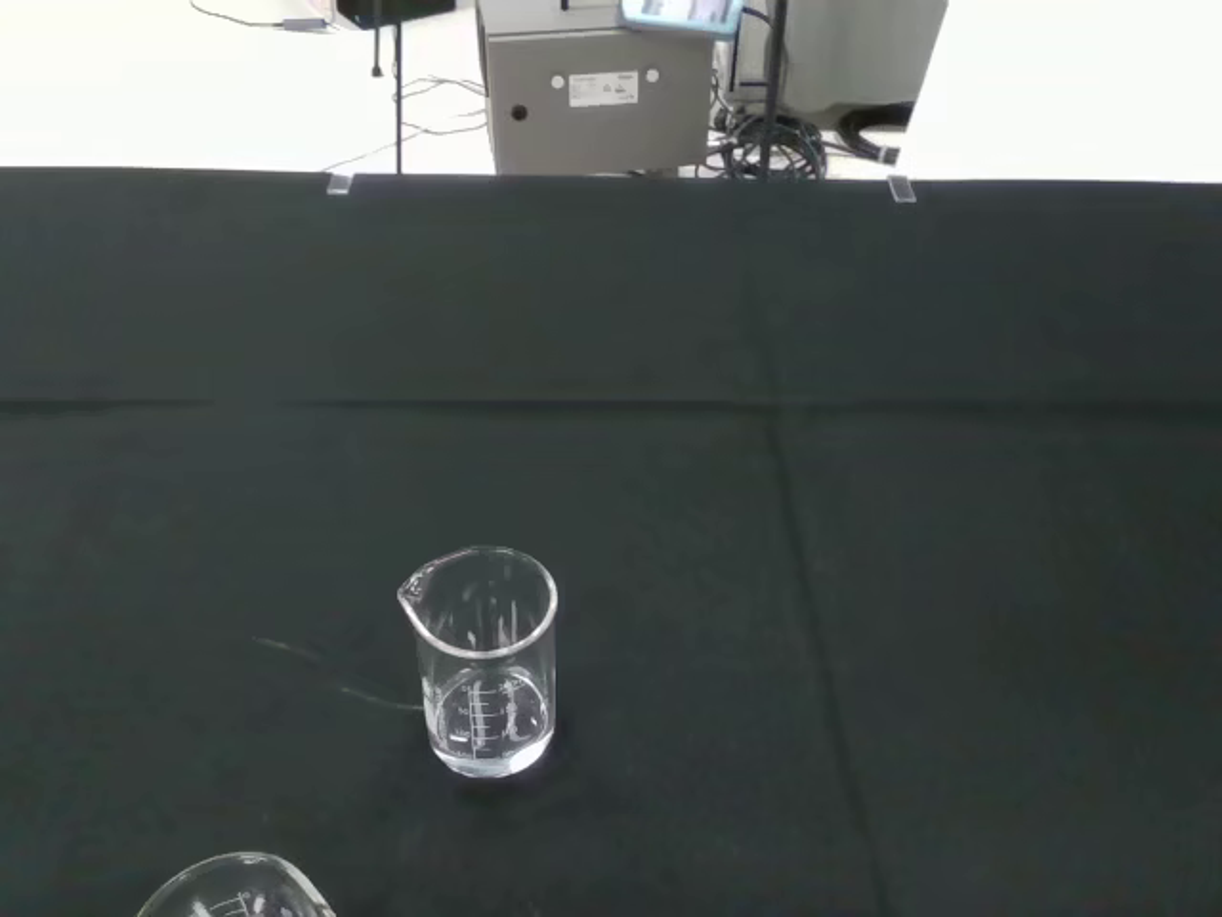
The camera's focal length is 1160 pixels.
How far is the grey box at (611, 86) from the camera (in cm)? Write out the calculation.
Real span ≈ 40.2 cm
Opposite edges: (487, 86), (709, 86)
Apparent span = 709 − 487 = 222 px
Distance from the camera = focal length × real span / apparent span = 1160 × 40.2 / 222 = 210.1 cm
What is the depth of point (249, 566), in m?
0.670
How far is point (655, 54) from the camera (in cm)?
208.9
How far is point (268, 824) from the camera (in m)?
0.547
